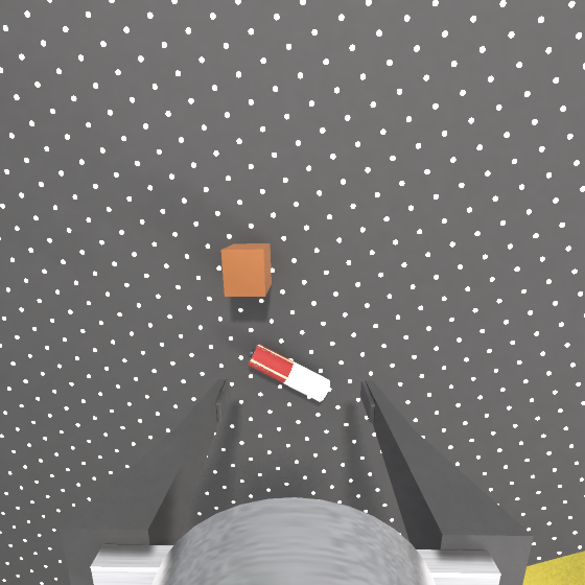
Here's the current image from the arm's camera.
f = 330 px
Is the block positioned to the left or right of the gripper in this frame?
left

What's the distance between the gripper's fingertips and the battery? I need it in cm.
3.2 cm

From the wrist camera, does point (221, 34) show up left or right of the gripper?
left

